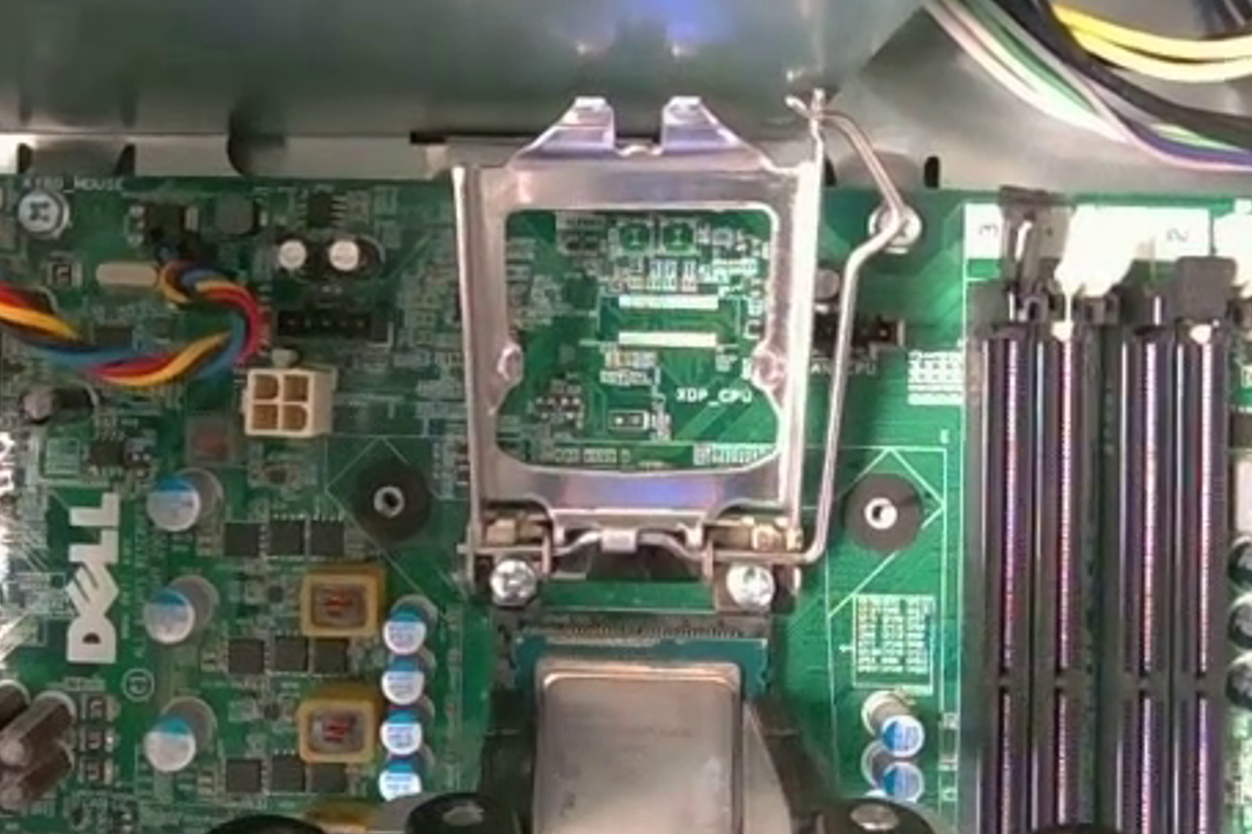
### Looking at the white plug seen at (284, 400), how wide is it? Use inches.
0.5 inches

### If I'm looking through this camera, how far away is the cpu seen at (639, 766)?
A. 6.2 inches
B. 8.9 inches
C. 12.8 inches
D. 18.2 inches
A

